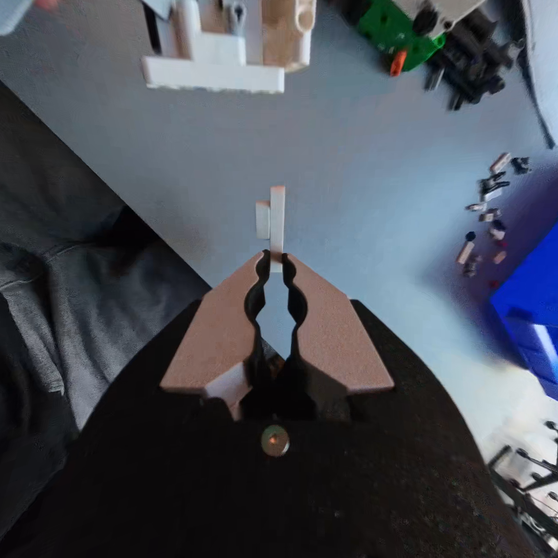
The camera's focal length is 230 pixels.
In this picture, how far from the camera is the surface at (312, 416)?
From the viewpoint of this photo, the surface at (312, 416) is 214 millimetres away.

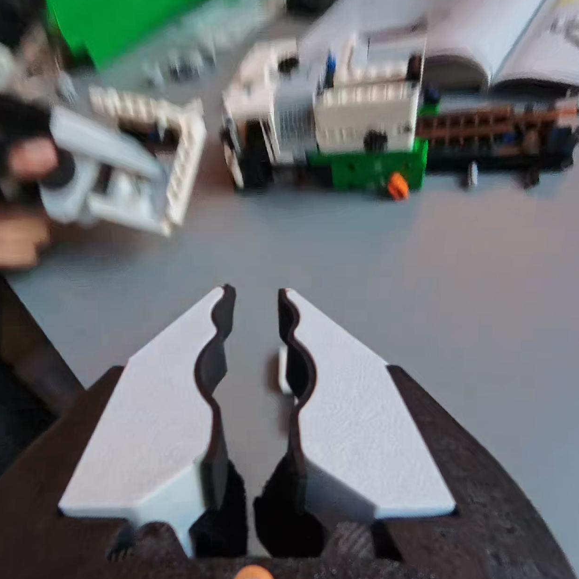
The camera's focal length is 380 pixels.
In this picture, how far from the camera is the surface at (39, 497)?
From the viewpoint of this photo, the surface at (39, 497) is 57 millimetres away.

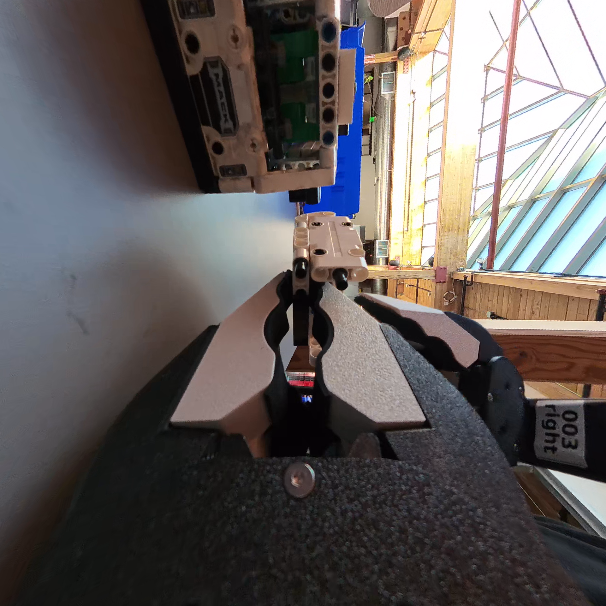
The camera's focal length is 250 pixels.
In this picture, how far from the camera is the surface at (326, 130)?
From the viewpoint of this photo, the surface at (326, 130) is 109 millimetres away.

